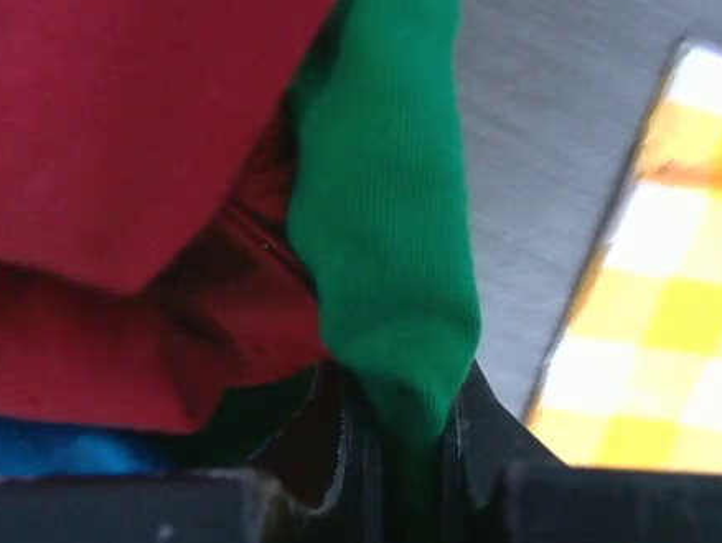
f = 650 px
Question: How far does the spot at pixel [706, 149] lie from the point of view of this shot (centimetres)? Return JSON.
Answer: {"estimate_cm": 17}

Question: How far does the spot at pixel [637, 149] lie from the point of view of this shot (centimetres)? Return JSON.
Answer: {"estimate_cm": 17}

Question: How far does the green t-shirt near [383, 179] lie from the point of view of this shot (centimetres)? Return JSON.
Answer: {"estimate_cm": 11}

Question: How far does the spot at pixel [152, 294] lie from the point of view of this shot (centimetres)? Return JSON.
Answer: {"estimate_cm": 15}

Question: How far does the spot at pixel [266, 360] lie from the point of view of this shot (centimetres)? Return JSON.
Answer: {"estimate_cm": 15}

